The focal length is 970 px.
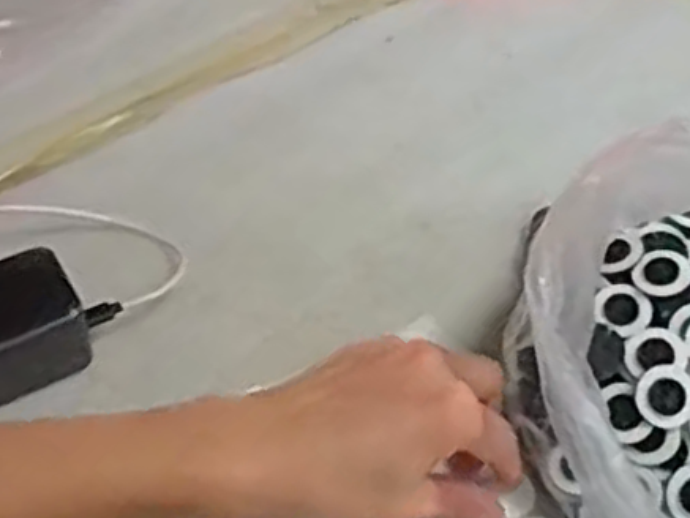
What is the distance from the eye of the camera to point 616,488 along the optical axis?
0.376 metres

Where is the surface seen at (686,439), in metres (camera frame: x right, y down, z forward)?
(0.149, 0.079, 0.422)

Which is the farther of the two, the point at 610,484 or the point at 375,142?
the point at 375,142

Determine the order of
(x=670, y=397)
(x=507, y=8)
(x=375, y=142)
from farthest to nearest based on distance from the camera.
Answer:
(x=507, y=8)
(x=375, y=142)
(x=670, y=397)

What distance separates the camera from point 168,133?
641 mm

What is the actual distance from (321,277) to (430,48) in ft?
0.785

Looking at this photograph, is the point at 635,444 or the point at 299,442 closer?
the point at 299,442

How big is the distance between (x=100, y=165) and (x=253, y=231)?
0.110 m

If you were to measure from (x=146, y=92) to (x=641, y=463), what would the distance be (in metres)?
0.415

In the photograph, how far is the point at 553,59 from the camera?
74.3 cm

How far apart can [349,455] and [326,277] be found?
0.726ft

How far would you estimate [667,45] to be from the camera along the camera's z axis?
2.449ft

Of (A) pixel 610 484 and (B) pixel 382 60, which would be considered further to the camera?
(B) pixel 382 60

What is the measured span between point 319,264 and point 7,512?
0.878 feet

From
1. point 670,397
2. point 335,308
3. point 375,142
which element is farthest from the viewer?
point 375,142

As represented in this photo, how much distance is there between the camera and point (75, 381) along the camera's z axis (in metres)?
0.511

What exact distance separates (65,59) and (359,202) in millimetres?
237

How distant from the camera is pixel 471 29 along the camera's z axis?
2.467 ft

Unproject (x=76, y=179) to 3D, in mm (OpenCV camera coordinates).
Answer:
(-168, -50, 603)

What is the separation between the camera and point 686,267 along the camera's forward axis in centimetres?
45.5

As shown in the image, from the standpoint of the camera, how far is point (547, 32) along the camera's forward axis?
0.758m

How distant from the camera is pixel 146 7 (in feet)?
2.383

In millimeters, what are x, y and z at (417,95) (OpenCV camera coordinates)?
(53, -119, 698)
